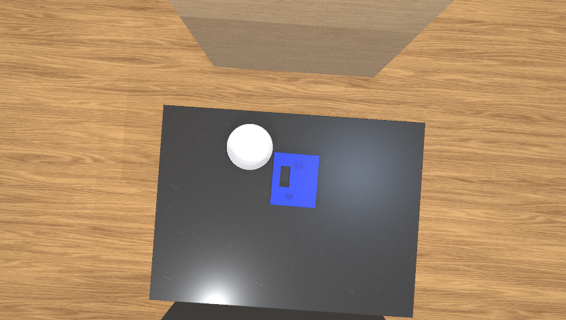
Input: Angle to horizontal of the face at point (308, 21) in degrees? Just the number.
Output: 90
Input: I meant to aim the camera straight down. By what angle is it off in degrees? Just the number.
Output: 1
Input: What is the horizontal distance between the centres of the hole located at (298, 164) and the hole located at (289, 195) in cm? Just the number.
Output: 9.5
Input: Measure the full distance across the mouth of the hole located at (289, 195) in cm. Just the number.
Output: 2.0
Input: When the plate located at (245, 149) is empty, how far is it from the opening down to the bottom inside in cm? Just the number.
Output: 1.2
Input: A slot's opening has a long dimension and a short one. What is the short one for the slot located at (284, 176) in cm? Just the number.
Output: 2.8
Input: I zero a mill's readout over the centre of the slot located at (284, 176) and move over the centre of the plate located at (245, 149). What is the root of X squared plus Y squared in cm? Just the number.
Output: 13.5
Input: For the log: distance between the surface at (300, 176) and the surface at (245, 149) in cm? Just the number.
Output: 17.9
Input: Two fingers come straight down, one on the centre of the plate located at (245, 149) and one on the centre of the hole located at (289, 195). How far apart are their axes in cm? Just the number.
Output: 18.4
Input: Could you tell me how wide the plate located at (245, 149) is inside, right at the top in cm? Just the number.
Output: 13.2
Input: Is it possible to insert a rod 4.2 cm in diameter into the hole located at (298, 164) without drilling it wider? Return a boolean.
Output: false
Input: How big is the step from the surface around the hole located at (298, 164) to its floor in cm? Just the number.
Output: 0.4
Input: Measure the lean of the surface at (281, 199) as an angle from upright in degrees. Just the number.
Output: 90
